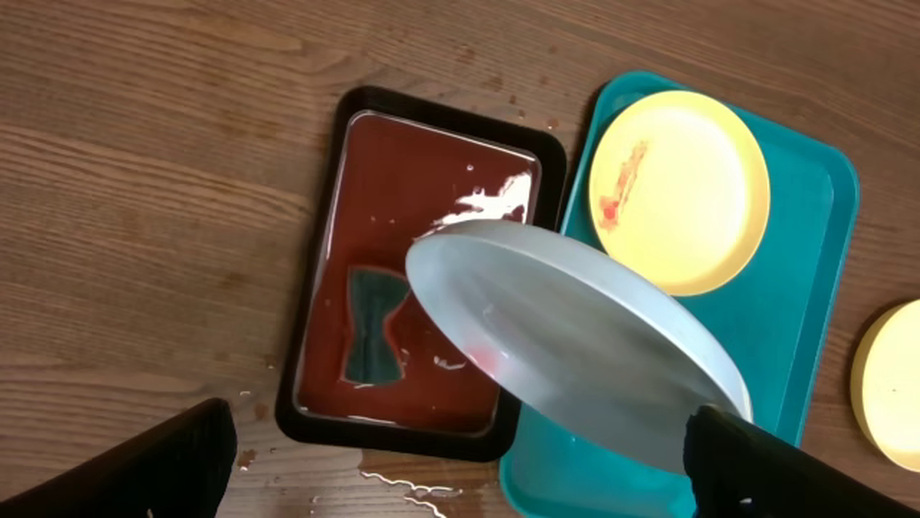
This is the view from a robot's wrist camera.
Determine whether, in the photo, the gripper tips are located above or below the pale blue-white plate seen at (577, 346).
Below.
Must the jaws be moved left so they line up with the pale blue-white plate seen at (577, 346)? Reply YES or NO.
NO.
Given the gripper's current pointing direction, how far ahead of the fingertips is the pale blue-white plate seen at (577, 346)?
126 mm.
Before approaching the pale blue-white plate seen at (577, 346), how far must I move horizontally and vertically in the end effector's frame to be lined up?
60 mm right / 73 mm down.
